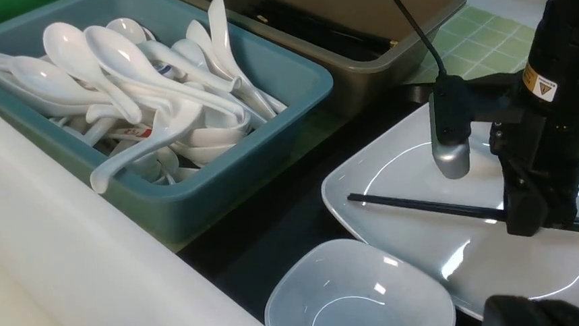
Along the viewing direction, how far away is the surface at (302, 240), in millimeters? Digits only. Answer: 527
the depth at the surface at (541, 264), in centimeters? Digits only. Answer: 51.1
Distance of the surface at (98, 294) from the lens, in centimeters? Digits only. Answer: 37.3
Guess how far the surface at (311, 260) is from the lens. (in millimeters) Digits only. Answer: 483
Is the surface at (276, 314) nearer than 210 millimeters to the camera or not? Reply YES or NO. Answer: NO
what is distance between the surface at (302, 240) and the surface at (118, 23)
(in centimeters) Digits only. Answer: 31.6
